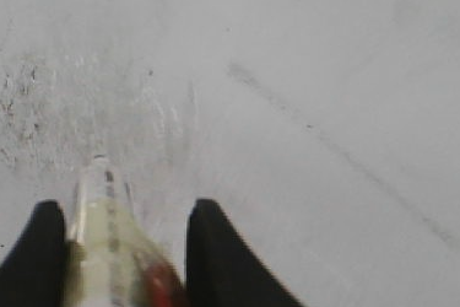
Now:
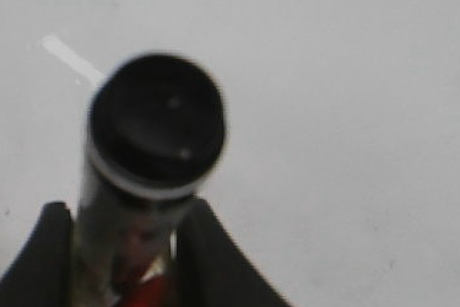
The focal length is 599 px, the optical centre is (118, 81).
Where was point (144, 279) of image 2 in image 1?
moved
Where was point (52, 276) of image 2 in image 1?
on the gripper
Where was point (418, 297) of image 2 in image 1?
out of view
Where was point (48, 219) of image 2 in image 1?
on the gripper
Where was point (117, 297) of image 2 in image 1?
moved
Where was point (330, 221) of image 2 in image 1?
out of view
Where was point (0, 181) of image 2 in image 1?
[141, 42]
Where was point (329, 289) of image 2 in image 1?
out of view
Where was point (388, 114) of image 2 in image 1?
out of view
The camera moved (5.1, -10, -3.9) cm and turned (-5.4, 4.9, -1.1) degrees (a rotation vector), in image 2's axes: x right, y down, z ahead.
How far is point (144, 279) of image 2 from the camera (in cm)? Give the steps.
Same point in image 1: it moved, so can't triangulate
Depth by eye ~ 9.6 cm
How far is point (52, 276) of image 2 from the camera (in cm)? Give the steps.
Same point in image 1: it moves with the camera, so can't triangulate
Depth by eye ~ 8.6 cm
